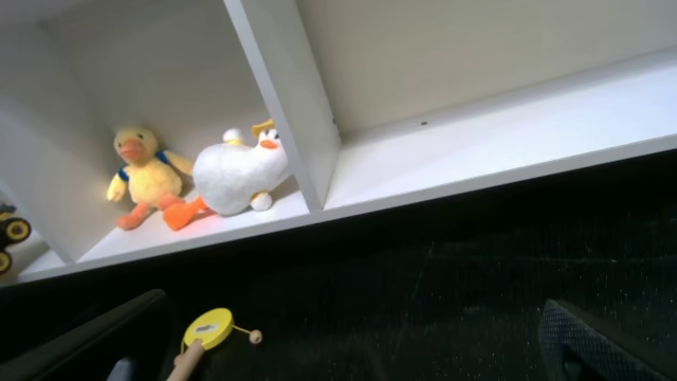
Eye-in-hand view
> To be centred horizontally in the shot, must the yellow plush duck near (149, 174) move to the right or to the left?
right
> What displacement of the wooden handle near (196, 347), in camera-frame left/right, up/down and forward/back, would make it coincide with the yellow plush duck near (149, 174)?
left by 10.8cm / up by 17.2cm / forward by 11.8cm
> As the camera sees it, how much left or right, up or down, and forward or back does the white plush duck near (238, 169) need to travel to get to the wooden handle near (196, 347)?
left by 3.7cm / down by 17.0cm / back by 1.5cm
